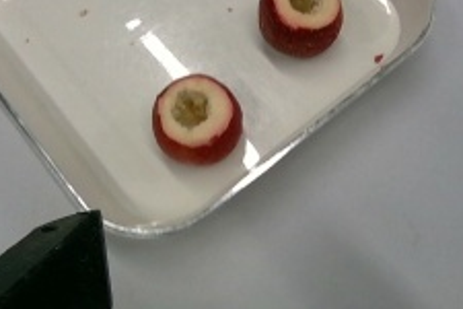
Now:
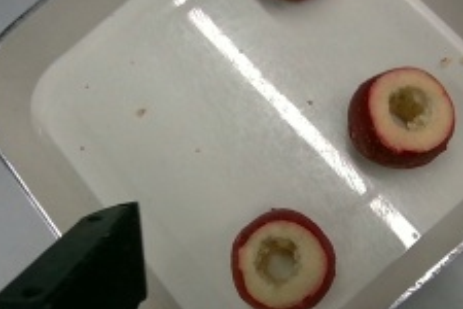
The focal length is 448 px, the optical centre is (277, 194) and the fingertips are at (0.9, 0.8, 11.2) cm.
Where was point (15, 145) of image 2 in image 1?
out of view
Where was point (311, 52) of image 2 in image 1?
out of view
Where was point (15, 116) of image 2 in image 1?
out of view
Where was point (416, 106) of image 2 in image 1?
[312, 1]
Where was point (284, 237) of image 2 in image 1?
[197, 90]
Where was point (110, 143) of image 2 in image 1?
[53, 37]
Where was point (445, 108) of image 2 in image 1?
out of view
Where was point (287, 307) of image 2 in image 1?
[196, 146]
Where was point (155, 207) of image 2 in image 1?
[90, 88]
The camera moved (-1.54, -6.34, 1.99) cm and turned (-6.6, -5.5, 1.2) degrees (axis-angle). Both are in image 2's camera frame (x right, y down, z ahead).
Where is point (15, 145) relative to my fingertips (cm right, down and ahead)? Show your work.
In image 1: out of view, so can't triangulate
Depth ≈ 15.0 cm
Right of the camera = (x - centre x) · depth / focal length = (15 - 277) · 15.0 / 448 = -8.8 cm
Down from the camera = (y - centre y) · depth / focal length = (145 - 194) · 15.0 / 448 = -1.6 cm
From the fingertips = (right, down, depth) - fingertips = (-8.8, -1.6, 15.0) - (0.9, 0.8, 11.2) = (-9.7, -2.4, 3.8) cm
Would the fingertips close on that exact spot? no
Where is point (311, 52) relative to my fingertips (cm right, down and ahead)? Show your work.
In image 1: out of view, so can't triangulate
Depth ≈ 15.5 cm
Right of the camera = (x - centre x) · depth / focal length = (311 - 277) · 15.5 / 448 = 1.2 cm
Down from the camera = (y - centre y) · depth / focal length = (52 - 194) · 15.5 / 448 = -4.9 cm
From the fingertips = (right, down, depth) - fingertips = (1.2, -4.9, 15.5) - (0.9, 0.8, 11.2) = (0.3, -5.7, 4.3) cm
Would the fingertips close on that exact spot? no
